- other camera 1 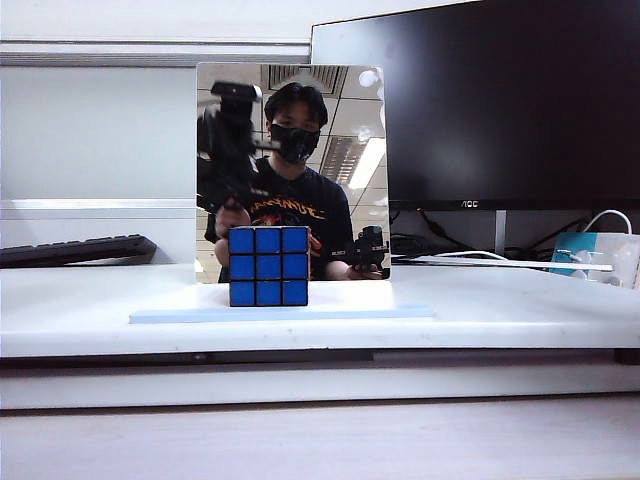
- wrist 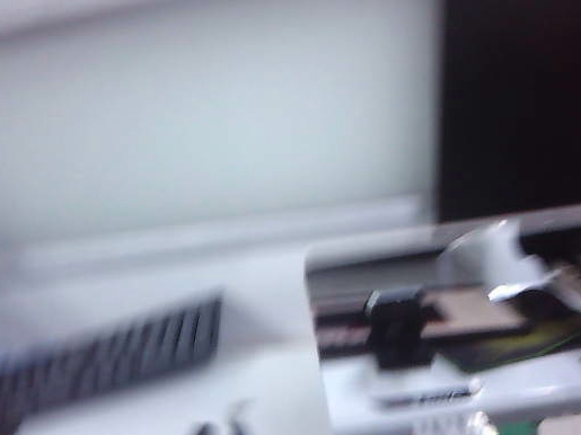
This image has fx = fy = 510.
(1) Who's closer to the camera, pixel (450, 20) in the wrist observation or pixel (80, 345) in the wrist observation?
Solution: pixel (450, 20) in the wrist observation
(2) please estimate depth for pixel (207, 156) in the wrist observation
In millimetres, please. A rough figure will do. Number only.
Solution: 601
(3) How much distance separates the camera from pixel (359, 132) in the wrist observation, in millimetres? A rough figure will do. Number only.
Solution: 577
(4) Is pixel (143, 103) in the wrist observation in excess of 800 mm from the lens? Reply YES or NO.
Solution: NO.
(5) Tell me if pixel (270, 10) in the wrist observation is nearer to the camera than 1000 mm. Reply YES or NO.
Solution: YES.
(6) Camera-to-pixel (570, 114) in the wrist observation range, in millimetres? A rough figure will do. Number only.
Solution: 434
